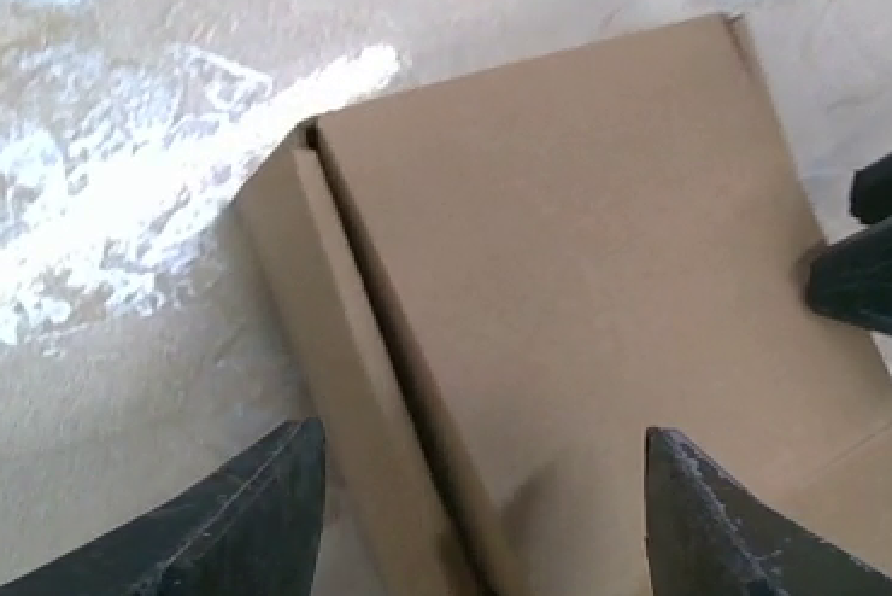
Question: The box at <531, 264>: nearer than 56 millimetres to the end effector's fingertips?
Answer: Yes.

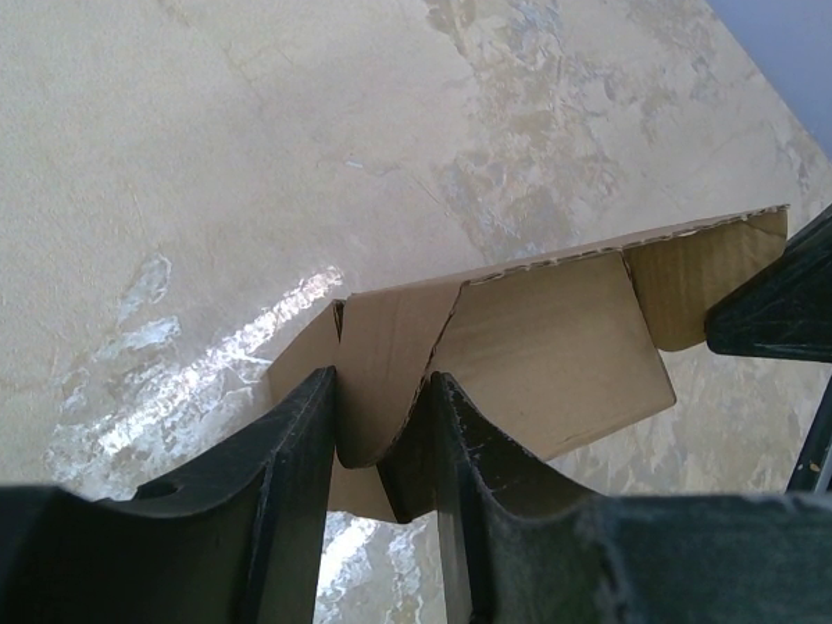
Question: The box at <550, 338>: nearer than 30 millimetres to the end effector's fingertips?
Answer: No.

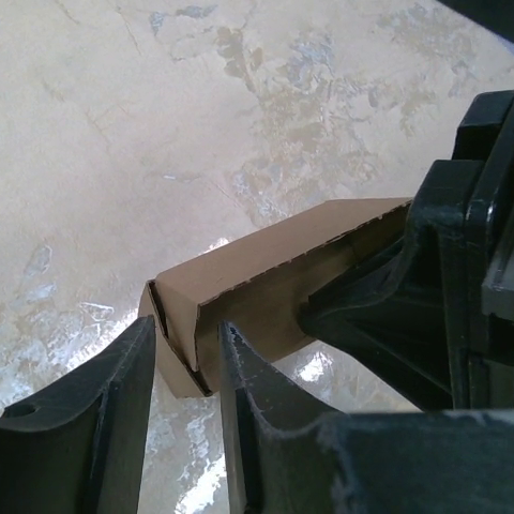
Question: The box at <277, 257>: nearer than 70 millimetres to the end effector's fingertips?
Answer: Yes.

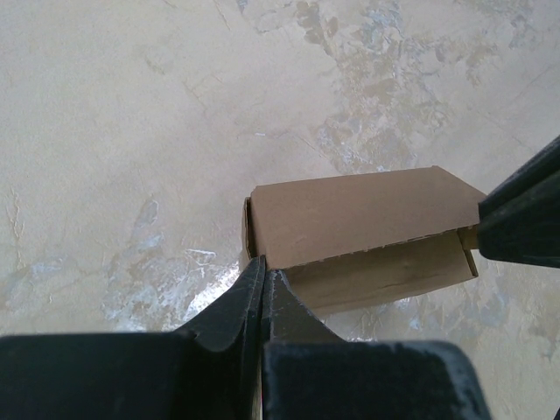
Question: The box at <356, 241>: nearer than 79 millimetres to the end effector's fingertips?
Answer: Yes.

